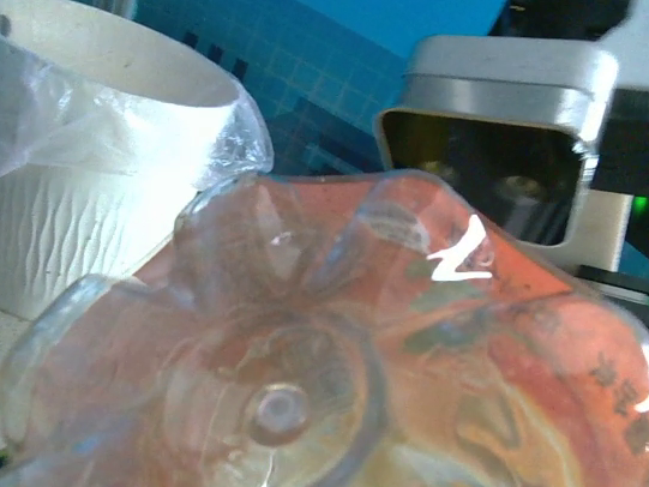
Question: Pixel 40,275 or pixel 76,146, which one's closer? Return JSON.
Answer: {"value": "pixel 76,146"}

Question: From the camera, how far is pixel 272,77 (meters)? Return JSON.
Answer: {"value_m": 0.668}

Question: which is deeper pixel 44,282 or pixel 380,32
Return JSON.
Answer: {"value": "pixel 380,32"}

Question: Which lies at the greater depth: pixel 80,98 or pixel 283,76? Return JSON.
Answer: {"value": "pixel 283,76"}

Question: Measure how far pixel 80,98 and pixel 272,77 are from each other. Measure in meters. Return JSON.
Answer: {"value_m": 0.337}

